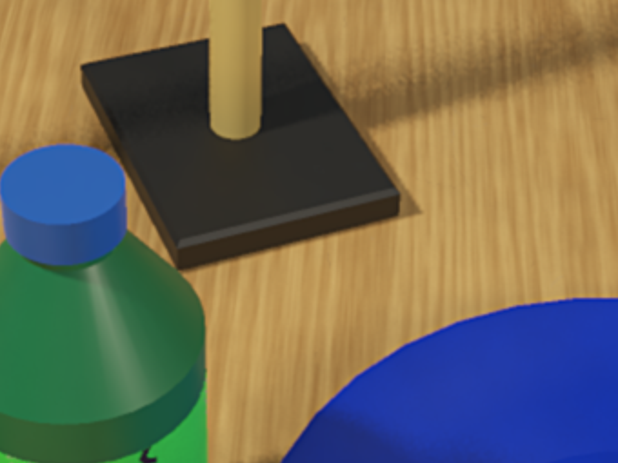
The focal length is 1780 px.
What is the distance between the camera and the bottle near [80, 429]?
44.4 centimetres
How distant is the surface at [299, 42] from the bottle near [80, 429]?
34.1 centimetres
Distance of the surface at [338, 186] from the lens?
66.3 centimetres
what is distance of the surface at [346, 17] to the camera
77.0 centimetres
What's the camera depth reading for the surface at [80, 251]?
43.1 centimetres
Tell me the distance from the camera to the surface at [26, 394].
44.2 centimetres
